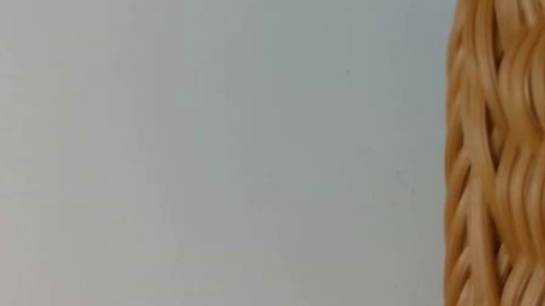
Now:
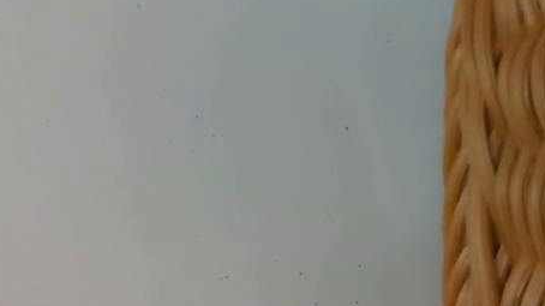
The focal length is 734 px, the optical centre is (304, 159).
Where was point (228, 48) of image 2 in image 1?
[429, 105]
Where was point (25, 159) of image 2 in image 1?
[250, 208]
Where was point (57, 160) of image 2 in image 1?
[276, 209]
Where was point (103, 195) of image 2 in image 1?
[316, 242]
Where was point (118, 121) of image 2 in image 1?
[329, 175]
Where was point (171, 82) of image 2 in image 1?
[376, 138]
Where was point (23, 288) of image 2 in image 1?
out of view
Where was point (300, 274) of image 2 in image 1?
out of view
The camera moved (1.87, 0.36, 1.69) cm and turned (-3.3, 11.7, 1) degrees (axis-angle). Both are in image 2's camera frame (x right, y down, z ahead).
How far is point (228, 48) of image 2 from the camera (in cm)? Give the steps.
Match in image 1: (429, 105)
Lens distortion: small
With the camera's turn undone = (429, 105) rotated by (3.3, -11.7, -1) degrees = (277, 62)
Shift in x = 277 − 228 = 49 px
Pixels from centre = 277 − 304 = -27 px
Depth = (focal length × move right − pixels from centre × move ahead) ÷ shift = (734 × 1.87 − (-27) × 1.69) ÷ 49 = (1372.58 − (-45.63)) ÷ 49 = 1418.21 ÷ 49 = 28.9 cm
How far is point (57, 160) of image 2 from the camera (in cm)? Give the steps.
Match in image 1: (276, 209)
Lens distortion: small
With the camera's turn undone = (276, 209) rotated by (3.3, -11.7, -1) degrees = (123, 169)
Shift in x = 123 − 57 = 66 px
Pixels from centre = 123 − 304 = -181 px
Depth = (focal length × move right − pixels from centre × move ahead) ÷ shift = (734 × 1.87 − (-181) × 1.69) ÷ 66 = (1372.58 − (-305.89)) ÷ 66 = 1678.47 ÷ 66 = 25.4 cm
